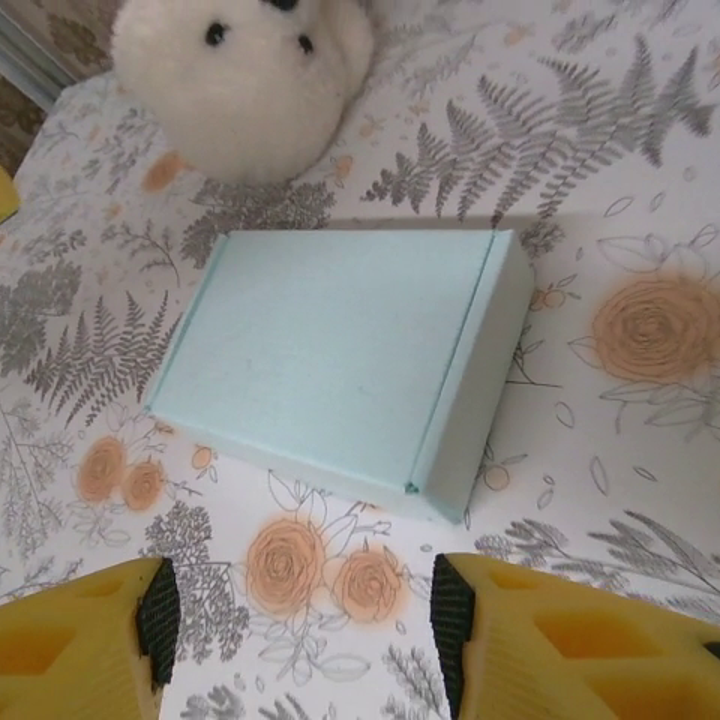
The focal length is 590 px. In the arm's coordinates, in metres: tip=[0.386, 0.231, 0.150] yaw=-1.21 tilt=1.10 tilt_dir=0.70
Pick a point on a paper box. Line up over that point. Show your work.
Paper box: pixel (332, 353)
Going straight down, the gripper lands at: (528, 650)
Error right in the image ~ -0.041 m
Error up in the image ~ 0.104 m
Image right, in the arm's axes = (cos(yaw), sin(yaw)) = (cos(-1.21), sin(-1.21)) = (0.353, -0.936)
Image up, in the arm's axes = (-sin(yaw), cos(yaw)) = (0.936, 0.353)
Move = error right * image right + error up * image up = -0.041 * (0.353, -0.936) + 0.104 * (0.936, 0.353) = (0.083, 0.075) m
New position = tip + move = (0.386, 0.231) + (0.083, 0.075) = (0.469, 0.306) m
Length of the move = sqrt(0.083**2 + 0.075**2) = 0.112 m
Lined up before moving (within 0.02 m)? 0.112 >= 0.02, so no
